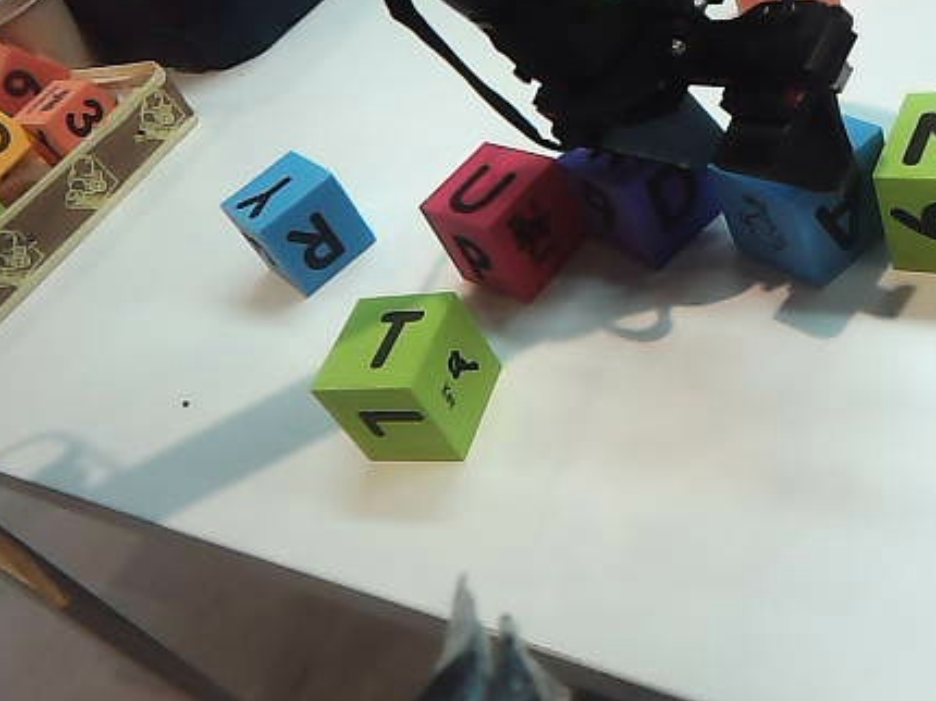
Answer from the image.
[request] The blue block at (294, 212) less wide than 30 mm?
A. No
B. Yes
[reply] A
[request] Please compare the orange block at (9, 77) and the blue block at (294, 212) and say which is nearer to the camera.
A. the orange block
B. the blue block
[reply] B
